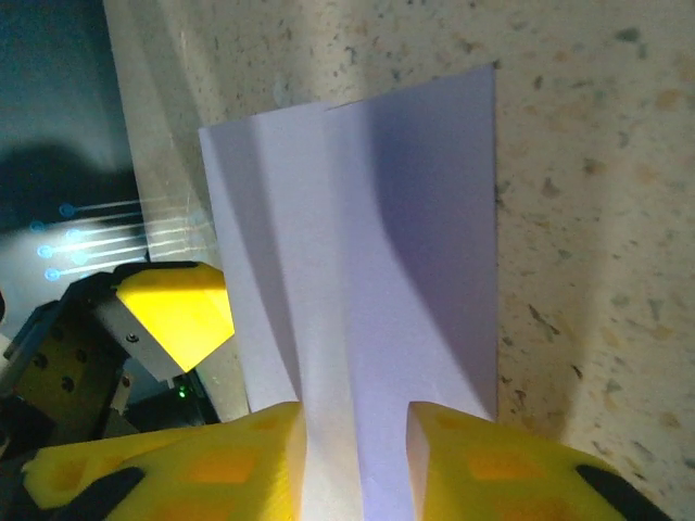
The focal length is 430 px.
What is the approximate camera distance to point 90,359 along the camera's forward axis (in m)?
0.19

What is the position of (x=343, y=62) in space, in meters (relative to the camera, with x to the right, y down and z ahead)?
(-0.001, -0.051, 0.106)

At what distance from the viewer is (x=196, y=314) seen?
20.2 centimetres

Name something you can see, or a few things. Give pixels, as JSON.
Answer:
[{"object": "paper", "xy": [368, 250]}]

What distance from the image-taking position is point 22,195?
556 millimetres

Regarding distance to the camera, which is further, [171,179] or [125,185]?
[125,185]

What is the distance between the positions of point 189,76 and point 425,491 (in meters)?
0.23

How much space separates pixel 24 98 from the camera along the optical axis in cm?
52.3

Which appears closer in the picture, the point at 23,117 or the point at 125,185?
the point at 23,117

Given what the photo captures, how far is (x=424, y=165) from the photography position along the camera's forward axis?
8.9 centimetres

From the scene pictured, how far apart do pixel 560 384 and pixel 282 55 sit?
0.12m

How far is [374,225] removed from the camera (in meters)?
0.10

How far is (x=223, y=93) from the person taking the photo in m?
0.19

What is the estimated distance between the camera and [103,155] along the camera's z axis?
1.933ft

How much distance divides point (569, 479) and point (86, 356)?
19.7cm

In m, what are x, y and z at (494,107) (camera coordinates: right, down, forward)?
(0.025, -0.027, 0.071)

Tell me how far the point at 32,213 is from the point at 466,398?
665 millimetres

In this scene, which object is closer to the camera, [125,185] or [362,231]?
[362,231]
